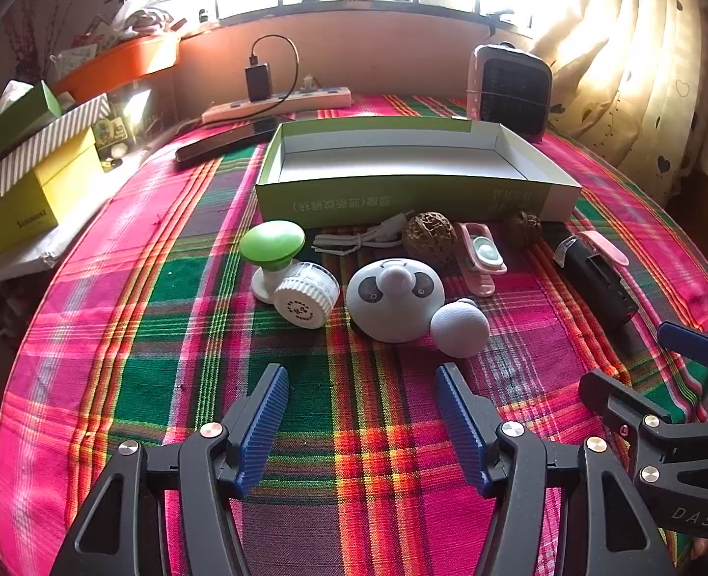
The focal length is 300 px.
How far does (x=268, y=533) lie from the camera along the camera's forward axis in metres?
0.080

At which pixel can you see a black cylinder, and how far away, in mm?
[598, 278], 137 mm

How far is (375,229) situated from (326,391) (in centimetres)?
10.2

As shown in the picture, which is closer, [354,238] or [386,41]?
[354,238]

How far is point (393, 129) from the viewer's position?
0.918 ft

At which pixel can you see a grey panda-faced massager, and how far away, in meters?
(395,298), 0.131 meters

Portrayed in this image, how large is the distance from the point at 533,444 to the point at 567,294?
12.9 cm

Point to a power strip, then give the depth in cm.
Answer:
[276,104], 41.5 cm

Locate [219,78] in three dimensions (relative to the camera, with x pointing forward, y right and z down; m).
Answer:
(0.491, -0.292, -0.452)

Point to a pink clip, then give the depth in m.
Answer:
(482,256), 0.144 m

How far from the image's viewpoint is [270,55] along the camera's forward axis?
47.6 cm

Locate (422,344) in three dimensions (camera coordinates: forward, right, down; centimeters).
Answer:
(13.5, 3.2, 2.6)

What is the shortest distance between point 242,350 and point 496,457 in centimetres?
11.6

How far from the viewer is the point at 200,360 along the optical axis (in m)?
0.131

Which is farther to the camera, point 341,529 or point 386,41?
point 386,41

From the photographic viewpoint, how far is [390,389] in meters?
0.121

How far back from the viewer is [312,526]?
0.271 feet

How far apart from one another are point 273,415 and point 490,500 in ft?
0.287

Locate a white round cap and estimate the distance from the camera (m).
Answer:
[307,298], 0.126 m

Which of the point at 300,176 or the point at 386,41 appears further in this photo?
the point at 386,41

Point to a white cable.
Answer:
(362, 240)

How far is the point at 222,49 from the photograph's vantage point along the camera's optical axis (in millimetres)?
446

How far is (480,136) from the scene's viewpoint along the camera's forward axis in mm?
287
